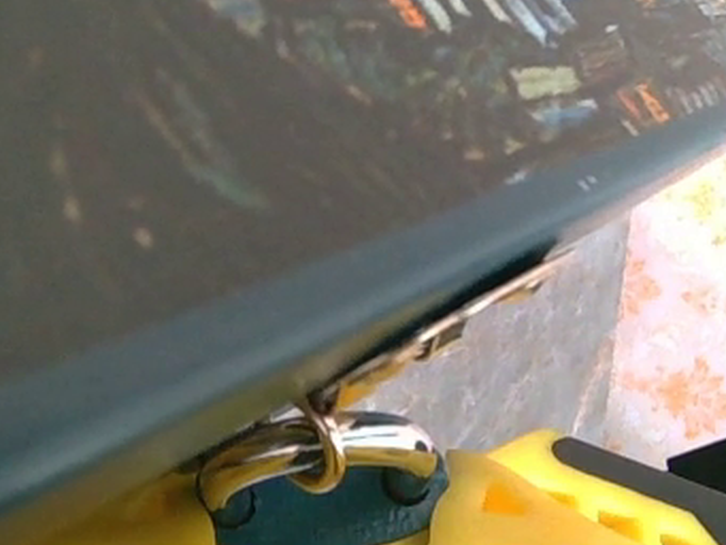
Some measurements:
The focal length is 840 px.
Input: what is distance between the padlock at pixel [343, 518] and the surface at [392, 403]
Output: 24.7cm
Input: If I'm looking through this camera, how far away is the padlock at pixel [343, 518]?
Output: 8.1cm
Input: Give me the depth of the blue box at pixel [171, 52].
Output: 5.3cm
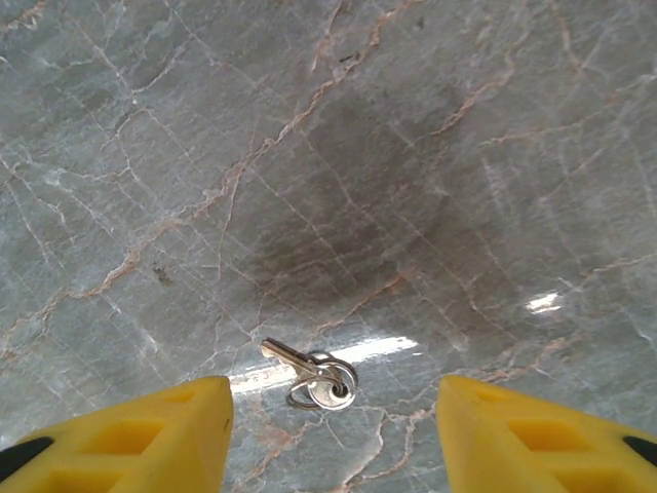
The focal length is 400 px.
Input: what is distance between the key at pixel [296, 359] and the surface at [458, 303]
Output: 4.9cm
Input: If I'm looking through this camera, how far away is the key at pixel [296, 359]?
Output: 11.7cm
Input: Give me the depth of the surface at [484, 355].
Output: 10.8cm
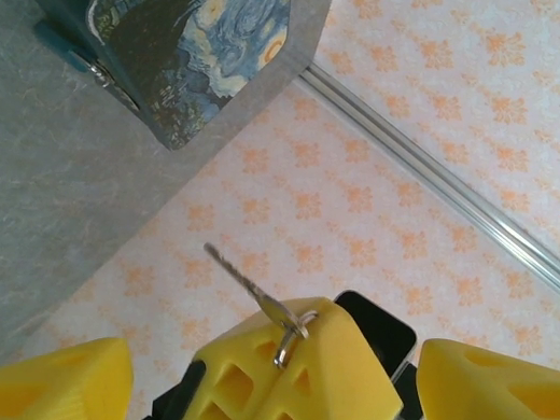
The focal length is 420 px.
Input: what is distance between the surface at [537, 68] and the aluminium rail at pixel [446, 191]
Output: 28.8cm
Input: If I'm looking through this camera, how far away is the aluminium rail at pixel [446, 191]?
Output: 76.0cm
Input: Give me the depth of the surface at [490, 283].
Output: 74.5cm
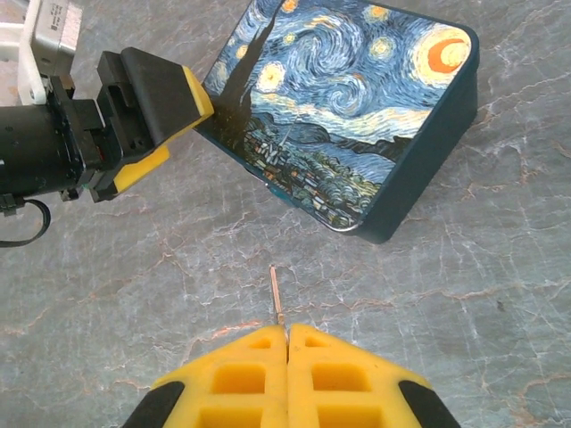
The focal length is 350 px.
Input: what is distance between the painted box at pixel [343, 116] and the surface at [503, 151]
Output: 11.3cm
Input: If I'm looking through this camera, how far away is the painted box at pixel [343, 116]?
Output: 20.6cm
Input: Give me the depth of the surface at [496, 24].
Output: 24.7cm
